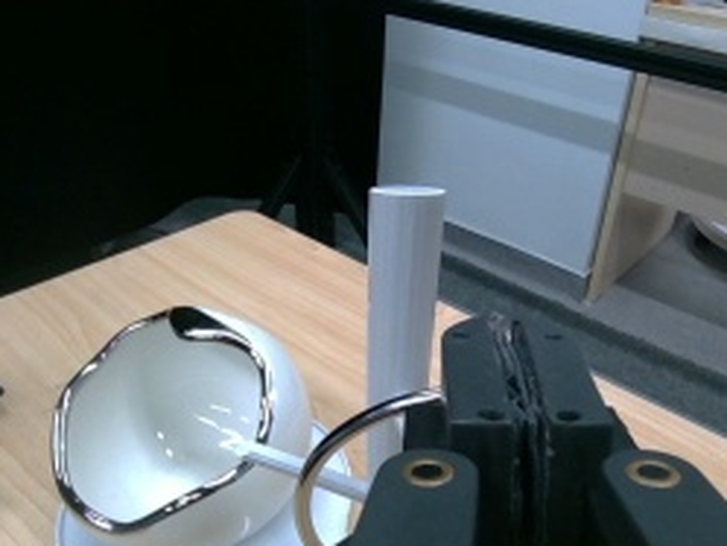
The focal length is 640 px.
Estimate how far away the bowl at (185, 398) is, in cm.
36.5
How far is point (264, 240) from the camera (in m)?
0.668
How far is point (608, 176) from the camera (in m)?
1.529
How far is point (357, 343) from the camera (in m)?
0.538
